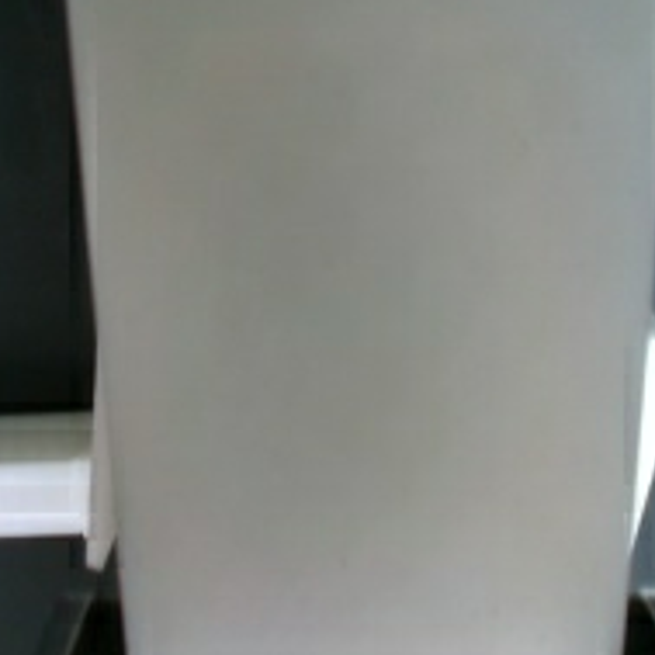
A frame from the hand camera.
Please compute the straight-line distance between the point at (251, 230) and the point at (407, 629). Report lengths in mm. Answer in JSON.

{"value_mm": 35}

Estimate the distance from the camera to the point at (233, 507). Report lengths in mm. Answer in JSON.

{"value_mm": 68}

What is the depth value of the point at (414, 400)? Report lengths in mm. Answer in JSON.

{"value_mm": 66}

